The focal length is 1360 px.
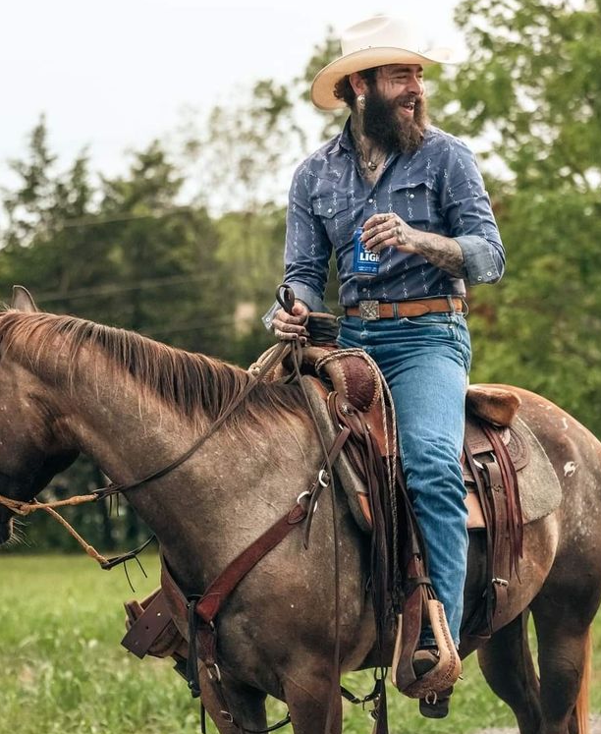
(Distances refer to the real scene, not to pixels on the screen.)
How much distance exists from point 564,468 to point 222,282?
38225 millimetres

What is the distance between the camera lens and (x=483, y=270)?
4.87 metres

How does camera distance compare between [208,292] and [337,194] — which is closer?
[337,194]

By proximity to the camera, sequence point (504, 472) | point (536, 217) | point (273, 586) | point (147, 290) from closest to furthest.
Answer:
point (273, 586) < point (504, 472) < point (536, 217) < point (147, 290)

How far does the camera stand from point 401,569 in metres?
4.75

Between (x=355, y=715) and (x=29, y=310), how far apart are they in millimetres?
4710

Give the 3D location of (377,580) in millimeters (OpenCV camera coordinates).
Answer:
(262, 725, 4617)

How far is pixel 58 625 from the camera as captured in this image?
12000 mm

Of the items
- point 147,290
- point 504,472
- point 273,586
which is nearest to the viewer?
point 273,586

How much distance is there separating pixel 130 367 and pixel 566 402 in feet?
39.8

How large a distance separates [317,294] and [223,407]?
2.70ft

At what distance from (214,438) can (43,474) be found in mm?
582

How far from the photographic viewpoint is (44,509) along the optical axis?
4476 mm

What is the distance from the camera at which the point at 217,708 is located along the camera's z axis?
15.3 ft

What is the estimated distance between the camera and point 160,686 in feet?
29.6

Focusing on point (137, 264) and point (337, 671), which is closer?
point (337, 671)

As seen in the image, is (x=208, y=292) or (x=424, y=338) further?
(x=208, y=292)

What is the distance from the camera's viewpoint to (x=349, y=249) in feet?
16.8

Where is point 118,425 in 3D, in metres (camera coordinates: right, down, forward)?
(-0.60, 0.19, 4.47)

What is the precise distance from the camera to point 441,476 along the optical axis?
4.69 metres

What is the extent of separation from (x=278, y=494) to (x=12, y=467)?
2.90 feet

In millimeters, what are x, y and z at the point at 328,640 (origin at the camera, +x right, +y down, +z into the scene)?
(93, 907, 4507)

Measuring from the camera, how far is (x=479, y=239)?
16.0ft
